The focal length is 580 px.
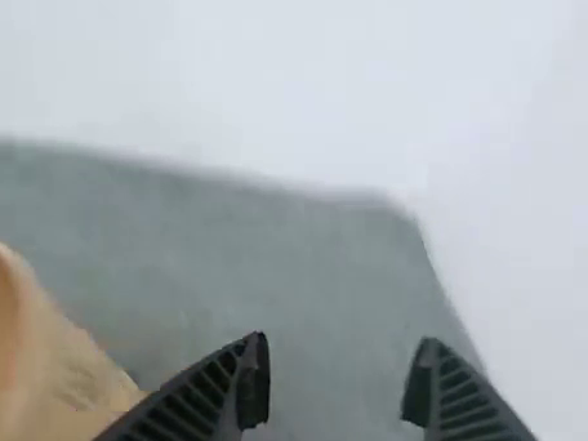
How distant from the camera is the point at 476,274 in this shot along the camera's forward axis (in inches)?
24.37

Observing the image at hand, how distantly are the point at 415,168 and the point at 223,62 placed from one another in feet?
0.909

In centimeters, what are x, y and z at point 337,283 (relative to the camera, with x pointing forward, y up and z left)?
(55.8, -6.0, -4.1)

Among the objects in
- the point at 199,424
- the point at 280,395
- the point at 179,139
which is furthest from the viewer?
the point at 179,139

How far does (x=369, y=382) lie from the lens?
0.489m

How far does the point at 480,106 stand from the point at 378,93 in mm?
109

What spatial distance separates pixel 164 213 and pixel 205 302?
10.1 cm

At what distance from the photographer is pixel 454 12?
1.850 feet

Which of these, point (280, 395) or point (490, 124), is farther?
point (490, 124)

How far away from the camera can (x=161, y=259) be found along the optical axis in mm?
493

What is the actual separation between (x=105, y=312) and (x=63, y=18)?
24.1 centimetres

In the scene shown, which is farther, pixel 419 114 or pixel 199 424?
pixel 419 114

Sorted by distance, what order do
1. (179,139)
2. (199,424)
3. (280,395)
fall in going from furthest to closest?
(179,139), (280,395), (199,424)

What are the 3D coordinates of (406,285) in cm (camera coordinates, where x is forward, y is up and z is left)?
(60.0, -6.7, -11.6)

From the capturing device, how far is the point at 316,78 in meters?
0.583

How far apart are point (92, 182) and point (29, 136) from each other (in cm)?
7.4

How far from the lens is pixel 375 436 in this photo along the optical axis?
45.3cm

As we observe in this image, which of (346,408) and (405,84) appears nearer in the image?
(346,408)

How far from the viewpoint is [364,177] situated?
2.275ft

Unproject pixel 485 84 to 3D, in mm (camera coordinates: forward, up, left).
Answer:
(618, 142, -200)

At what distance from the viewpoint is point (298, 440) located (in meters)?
0.422

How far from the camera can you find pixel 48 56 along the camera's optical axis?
503 mm

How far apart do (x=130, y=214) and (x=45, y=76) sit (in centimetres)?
14.0
